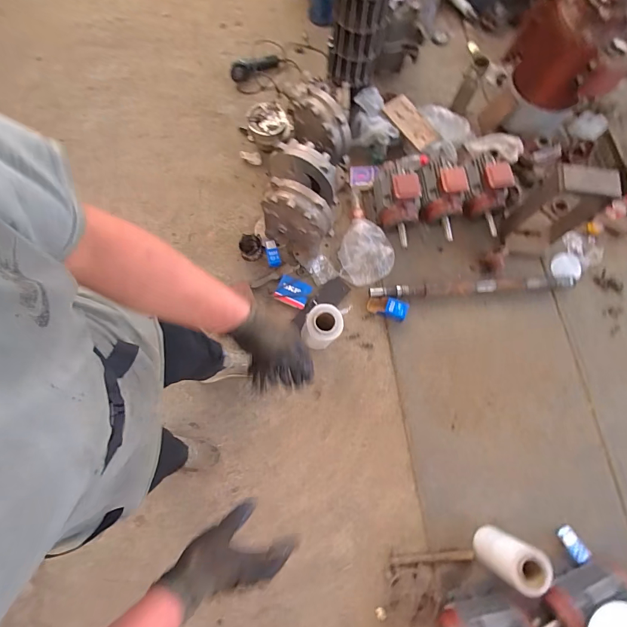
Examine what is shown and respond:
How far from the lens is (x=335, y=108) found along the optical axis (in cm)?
145.2

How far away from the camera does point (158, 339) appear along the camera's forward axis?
0.728 metres

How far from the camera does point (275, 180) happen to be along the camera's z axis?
1.355 metres

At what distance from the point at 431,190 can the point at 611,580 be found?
149.5 centimetres

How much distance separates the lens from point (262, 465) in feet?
4.592

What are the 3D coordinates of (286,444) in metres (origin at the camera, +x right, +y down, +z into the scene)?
(-0.107, 0.517, 1.430)

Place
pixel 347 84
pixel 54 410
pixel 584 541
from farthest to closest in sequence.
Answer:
pixel 347 84
pixel 584 541
pixel 54 410

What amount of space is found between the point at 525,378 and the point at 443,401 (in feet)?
1.157

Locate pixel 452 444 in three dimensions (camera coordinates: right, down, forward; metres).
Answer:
(0.544, 0.515, 1.451)

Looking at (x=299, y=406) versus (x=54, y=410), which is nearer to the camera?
(x=54, y=410)

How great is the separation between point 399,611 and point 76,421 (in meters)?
1.412

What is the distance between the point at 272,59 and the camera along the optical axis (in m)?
1.876

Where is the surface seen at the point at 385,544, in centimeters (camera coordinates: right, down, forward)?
(26.3, 84.3, 133.7)

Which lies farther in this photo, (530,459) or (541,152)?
(541,152)

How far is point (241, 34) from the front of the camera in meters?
1.906

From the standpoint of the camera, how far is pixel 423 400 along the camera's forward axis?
1496mm

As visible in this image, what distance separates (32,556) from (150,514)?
124.4 cm

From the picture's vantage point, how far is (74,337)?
366 mm

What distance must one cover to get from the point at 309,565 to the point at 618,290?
1.720 m

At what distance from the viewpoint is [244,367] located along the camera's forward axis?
140.4 cm

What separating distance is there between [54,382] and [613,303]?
2.020 meters

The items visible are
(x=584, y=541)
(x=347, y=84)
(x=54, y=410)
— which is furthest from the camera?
(x=347, y=84)
